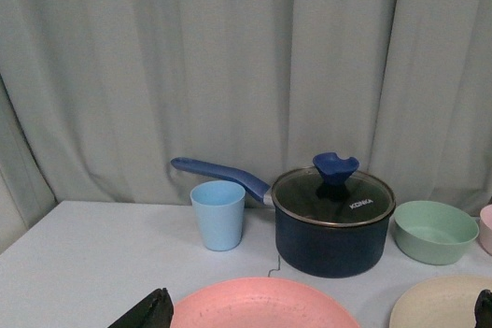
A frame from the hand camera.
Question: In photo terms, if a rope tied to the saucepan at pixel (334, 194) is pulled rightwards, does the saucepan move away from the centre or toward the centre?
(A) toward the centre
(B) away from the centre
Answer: B

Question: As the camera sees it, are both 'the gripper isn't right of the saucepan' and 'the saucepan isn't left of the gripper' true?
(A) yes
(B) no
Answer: A

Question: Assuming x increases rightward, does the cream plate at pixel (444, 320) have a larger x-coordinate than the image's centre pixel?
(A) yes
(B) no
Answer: A

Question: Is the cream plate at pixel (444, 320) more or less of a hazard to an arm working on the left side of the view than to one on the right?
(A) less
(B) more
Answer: A

